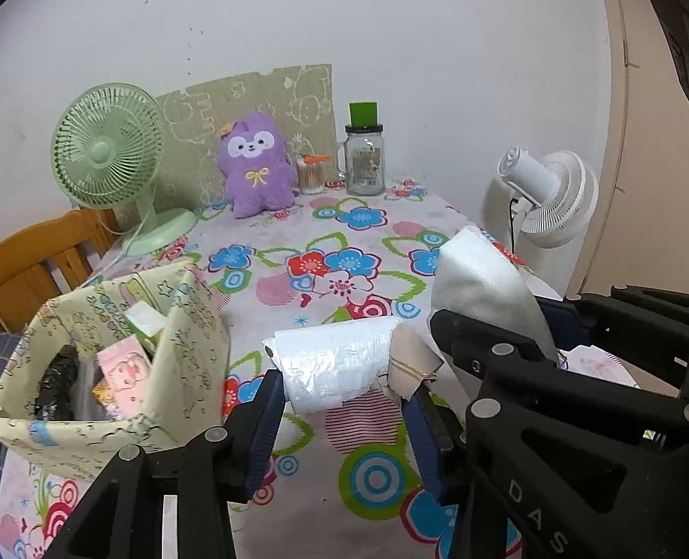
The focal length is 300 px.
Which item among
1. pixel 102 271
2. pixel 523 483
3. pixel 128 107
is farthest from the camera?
pixel 102 271

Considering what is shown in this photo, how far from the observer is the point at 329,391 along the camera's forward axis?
0.111m

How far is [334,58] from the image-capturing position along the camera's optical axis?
1.743 feet

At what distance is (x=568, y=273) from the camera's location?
3.656 feet

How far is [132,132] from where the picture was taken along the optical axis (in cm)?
33.9

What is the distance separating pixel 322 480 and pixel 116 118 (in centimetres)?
52.8

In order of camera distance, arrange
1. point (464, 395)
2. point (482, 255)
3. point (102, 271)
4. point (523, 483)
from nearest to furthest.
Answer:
point (523, 483) < point (482, 255) < point (464, 395) < point (102, 271)

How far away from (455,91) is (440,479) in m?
0.817

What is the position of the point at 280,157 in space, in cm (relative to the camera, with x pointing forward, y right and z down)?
(54.0, -12.1, -23.7)

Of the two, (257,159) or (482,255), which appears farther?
(257,159)

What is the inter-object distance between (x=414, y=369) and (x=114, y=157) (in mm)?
496

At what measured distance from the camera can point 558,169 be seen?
0.615 meters

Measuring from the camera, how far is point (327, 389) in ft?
0.364

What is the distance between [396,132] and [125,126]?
0.578 metres

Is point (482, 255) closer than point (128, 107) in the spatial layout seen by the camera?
Yes

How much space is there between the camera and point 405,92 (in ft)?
1.996

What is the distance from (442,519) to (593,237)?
130.8 centimetres

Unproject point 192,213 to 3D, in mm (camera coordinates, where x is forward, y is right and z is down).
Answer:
(566, -315, -143)

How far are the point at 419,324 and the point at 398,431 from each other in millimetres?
116

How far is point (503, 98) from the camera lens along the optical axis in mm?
651

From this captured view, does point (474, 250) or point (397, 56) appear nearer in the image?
point (474, 250)

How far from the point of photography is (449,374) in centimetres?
23.5

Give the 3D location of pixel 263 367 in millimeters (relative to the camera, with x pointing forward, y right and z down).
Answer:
(252, -72, 77)
